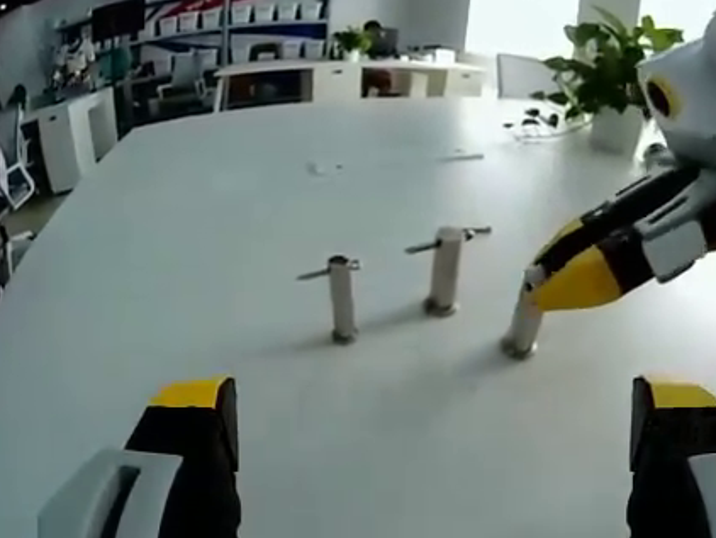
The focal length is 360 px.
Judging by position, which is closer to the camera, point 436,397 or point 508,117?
point 436,397

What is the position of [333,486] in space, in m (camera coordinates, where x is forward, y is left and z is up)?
(0.160, 0.017, -0.111)

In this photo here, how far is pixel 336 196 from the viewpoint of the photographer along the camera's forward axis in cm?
43.1

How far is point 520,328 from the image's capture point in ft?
0.692

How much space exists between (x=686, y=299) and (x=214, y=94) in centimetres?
455.8

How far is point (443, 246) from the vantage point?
0.754 feet

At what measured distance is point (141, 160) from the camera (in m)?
0.579

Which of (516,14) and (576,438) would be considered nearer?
(576,438)

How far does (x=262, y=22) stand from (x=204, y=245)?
190.61 inches

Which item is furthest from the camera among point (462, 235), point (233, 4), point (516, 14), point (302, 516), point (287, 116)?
point (233, 4)

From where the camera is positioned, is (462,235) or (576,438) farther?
(462,235)

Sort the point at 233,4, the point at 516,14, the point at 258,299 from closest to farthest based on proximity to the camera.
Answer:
the point at 258,299
the point at 516,14
the point at 233,4

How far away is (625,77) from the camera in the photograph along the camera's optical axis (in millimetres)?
532

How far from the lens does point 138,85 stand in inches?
146.99

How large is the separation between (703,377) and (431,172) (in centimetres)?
43.3

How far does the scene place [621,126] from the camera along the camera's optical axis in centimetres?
62.1

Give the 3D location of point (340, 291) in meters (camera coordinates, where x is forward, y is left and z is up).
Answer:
(0.217, 0.011, -0.013)

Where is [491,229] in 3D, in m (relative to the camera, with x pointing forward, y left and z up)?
(0.359, -0.140, 0.040)

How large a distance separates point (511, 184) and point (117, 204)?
56.8cm

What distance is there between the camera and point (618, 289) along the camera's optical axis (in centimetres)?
14.7

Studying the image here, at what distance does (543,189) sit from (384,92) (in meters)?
3.725

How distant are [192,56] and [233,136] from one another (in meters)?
4.378

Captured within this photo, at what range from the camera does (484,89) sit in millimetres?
3282
